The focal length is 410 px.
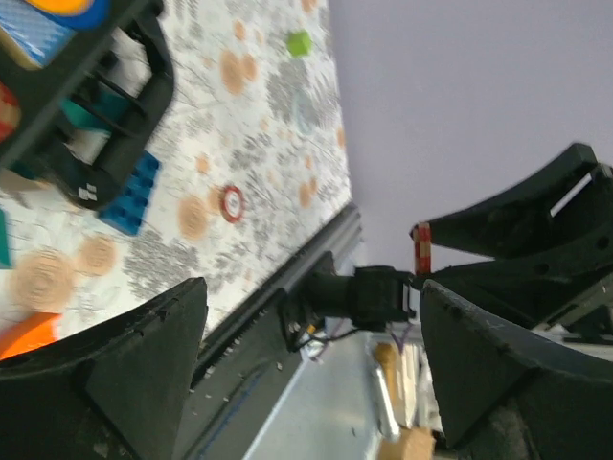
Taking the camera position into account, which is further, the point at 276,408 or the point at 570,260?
the point at 276,408

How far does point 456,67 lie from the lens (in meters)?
0.715

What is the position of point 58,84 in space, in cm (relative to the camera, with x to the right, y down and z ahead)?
(-11.9, -7.0, 20.0)

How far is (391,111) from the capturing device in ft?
2.566

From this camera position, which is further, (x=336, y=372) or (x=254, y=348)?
(x=336, y=372)

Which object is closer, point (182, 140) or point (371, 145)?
point (182, 140)

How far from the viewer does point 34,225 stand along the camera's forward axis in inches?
9.54

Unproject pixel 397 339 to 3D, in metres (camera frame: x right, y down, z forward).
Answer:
(0.199, 0.240, 0.895)

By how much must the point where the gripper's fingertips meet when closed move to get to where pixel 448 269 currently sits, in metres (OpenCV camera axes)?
(0.091, 0.005, 0.114)

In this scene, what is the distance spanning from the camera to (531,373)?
0.068 m

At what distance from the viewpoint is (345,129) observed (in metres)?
0.826

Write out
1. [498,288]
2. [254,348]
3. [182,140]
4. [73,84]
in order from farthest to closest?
[254,348]
[182,140]
[498,288]
[73,84]

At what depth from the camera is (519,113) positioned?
70.3 centimetres

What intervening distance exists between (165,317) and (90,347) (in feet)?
0.080

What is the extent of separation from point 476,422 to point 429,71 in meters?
0.744

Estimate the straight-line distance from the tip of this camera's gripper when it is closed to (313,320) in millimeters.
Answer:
464

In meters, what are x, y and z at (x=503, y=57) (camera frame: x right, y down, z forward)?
(0.332, -0.291, 0.684)

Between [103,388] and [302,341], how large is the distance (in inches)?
20.15

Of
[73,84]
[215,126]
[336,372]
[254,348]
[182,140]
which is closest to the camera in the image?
[73,84]

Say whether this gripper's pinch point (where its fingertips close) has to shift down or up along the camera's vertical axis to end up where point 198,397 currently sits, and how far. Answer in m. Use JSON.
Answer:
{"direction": "down", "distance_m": 0.132}

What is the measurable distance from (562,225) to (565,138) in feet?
1.766

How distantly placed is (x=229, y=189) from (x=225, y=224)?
3.7cm

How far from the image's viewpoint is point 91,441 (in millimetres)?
73

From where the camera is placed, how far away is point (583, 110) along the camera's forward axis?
0.667m

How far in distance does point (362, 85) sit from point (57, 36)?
657mm

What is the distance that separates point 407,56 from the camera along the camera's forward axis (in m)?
0.738

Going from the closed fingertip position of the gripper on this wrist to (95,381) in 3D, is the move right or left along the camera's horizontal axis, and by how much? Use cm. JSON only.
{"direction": "left", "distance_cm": 3.9}
